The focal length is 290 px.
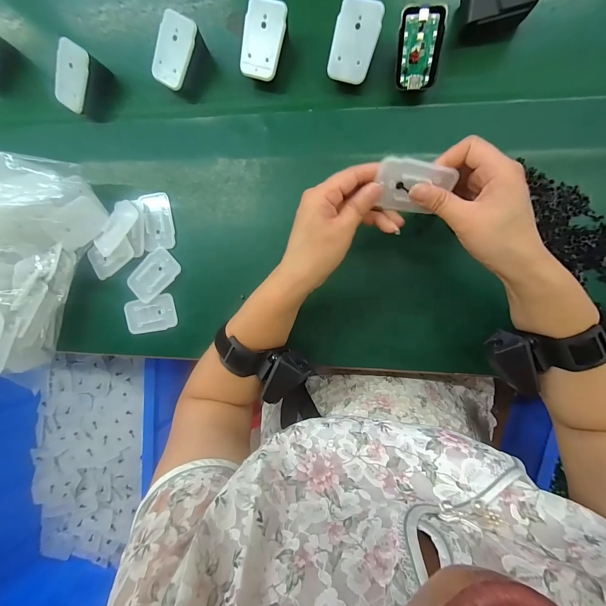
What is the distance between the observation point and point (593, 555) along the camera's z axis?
0.178 m

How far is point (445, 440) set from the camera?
250 millimetres

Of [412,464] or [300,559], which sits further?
[412,464]

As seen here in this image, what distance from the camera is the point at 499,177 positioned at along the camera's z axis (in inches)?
8.60

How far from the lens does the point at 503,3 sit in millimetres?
276

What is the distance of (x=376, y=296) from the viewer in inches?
14.44

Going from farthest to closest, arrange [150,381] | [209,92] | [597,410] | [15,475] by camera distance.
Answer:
[15,475]
[150,381]
[209,92]
[597,410]

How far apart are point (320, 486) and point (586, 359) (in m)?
0.242

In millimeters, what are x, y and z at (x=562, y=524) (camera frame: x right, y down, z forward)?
(177, 151, 199)

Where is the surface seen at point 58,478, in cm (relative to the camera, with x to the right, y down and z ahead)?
(-50.6, 36.3, 60.5)

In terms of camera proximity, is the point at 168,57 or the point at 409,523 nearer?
the point at 409,523

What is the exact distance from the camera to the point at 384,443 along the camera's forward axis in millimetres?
253

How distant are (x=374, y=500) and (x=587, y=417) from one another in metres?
0.223

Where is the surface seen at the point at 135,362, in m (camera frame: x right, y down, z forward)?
(-0.348, 0.124, 0.608)

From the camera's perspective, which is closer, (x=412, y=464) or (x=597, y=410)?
(x=412, y=464)

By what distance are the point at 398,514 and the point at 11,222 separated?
46.5 cm

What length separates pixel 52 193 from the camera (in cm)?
32.4

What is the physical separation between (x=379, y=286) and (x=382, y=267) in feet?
0.080

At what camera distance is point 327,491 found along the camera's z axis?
21.7 cm

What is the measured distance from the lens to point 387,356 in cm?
37.6

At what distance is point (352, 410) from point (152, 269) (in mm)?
302

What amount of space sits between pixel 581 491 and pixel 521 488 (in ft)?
0.336

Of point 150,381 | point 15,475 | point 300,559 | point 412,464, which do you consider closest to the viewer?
point 300,559
